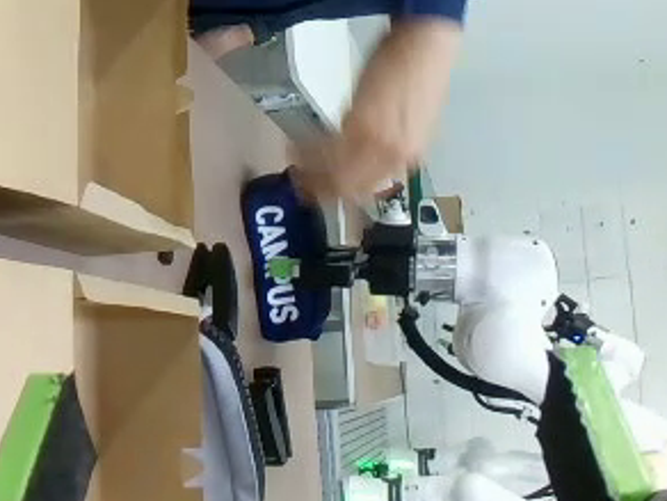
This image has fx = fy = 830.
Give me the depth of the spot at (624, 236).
Close to 350 centimetres.
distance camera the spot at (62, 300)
That's 40 centimetres.
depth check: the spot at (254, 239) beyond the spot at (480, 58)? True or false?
false
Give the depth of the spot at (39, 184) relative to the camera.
Estimated at 39 centimetres.
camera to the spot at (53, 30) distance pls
41 centimetres.
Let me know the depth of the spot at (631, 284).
347 centimetres from the camera.
